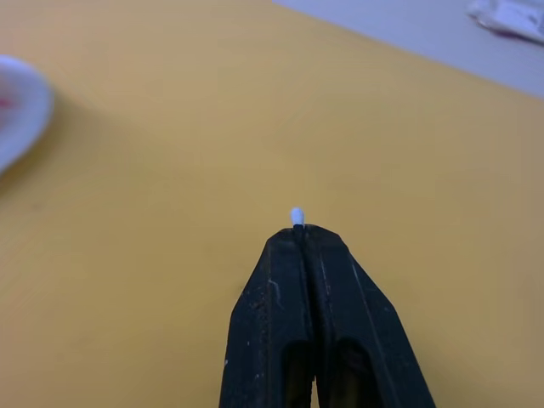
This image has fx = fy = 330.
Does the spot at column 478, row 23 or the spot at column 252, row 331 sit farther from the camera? spot at column 478, row 23
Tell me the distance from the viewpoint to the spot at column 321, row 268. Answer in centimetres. 7.1
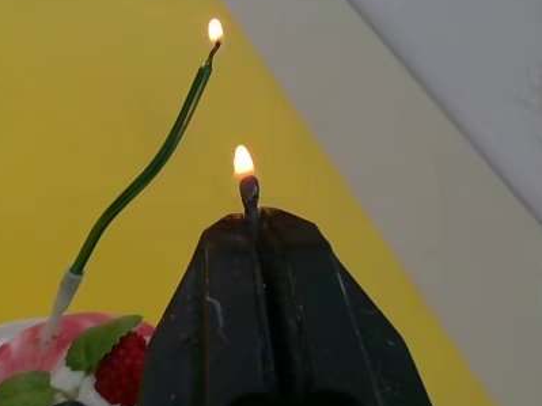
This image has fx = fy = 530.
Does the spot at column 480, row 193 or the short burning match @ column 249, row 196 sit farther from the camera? spot at column 480, row 193
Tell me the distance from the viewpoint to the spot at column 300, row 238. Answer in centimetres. 8.3
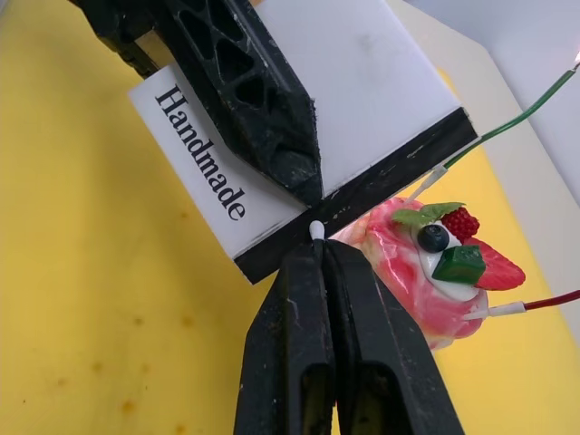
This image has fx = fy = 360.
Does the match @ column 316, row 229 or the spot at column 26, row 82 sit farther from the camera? spot at column 26, row 82
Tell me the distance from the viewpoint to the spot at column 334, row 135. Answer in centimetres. 10.7
